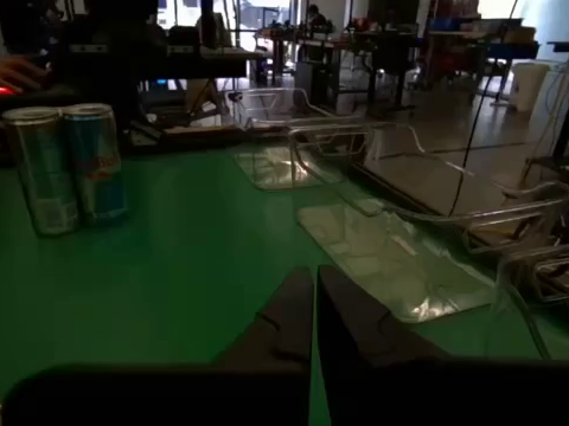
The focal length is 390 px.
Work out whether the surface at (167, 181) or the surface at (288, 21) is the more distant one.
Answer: the surface at (288, 21)
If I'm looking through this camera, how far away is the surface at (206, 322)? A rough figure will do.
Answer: 31 cm
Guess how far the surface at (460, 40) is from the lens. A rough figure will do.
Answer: 428 cm
